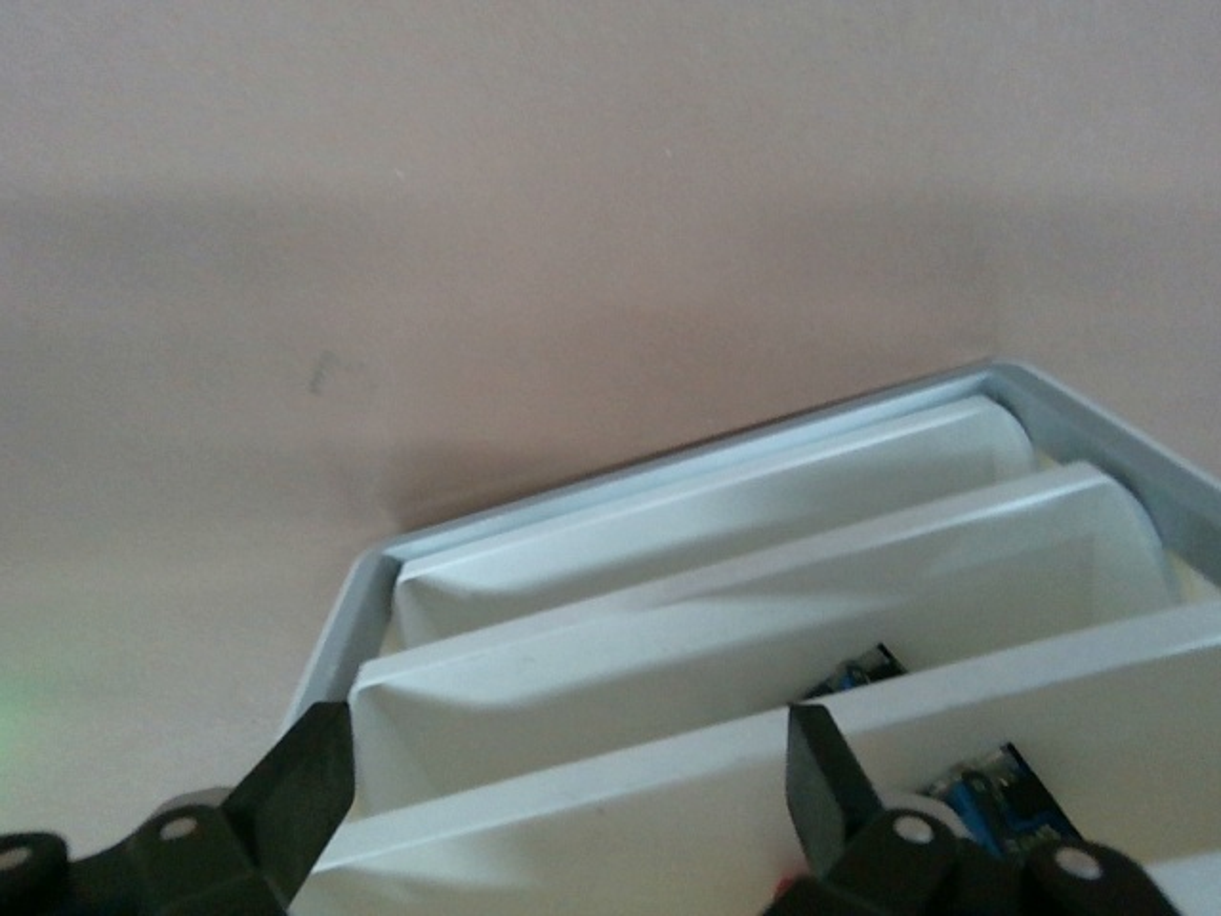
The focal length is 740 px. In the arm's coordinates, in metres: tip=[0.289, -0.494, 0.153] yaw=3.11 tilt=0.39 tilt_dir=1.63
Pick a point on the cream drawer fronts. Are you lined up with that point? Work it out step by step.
Cream drawer fronts: pixel (764, 611)
Where the gripper would land: (575, 436)
Gap right in the picture ≈ 0.061 m
Gap up in the picture ≈ -0.023 m
Picture right, in the arm's axes = (cos(yaw), sin(yaw)) = (cos(3.11), sin(3.11)) = (-1.000, 0.032)
Picture up, in the arm's axes = (-sin(yaw), cos(yaw)) = (-0.032, -1.000)
Move = gap right × picture right + gap up × picture up = 0.061 × (-1.000, 0.032) + (-0.023) × (-0.032, -1.000) = (-0.060, 0.025) m
Goal = tip + move = (0.289, -0.494) + (-0.060, 0.025) = (0.229, -0.469) m
Length of the move = √((-0.060)² + 0.025²) = 0.065 m
Lined up (within 0.02 m)? 0.065 ≥ 0.02, so no
